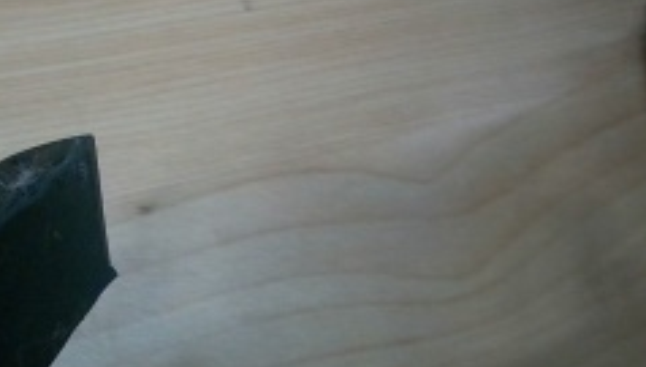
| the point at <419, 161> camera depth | 147 millimetres |
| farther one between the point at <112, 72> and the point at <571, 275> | The point at <112, 72> |
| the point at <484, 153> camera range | 149 millimetres |
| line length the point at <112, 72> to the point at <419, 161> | 84 millimetres |
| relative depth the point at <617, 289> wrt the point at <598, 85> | -32 millimetres |
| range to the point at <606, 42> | 174 millimetres |
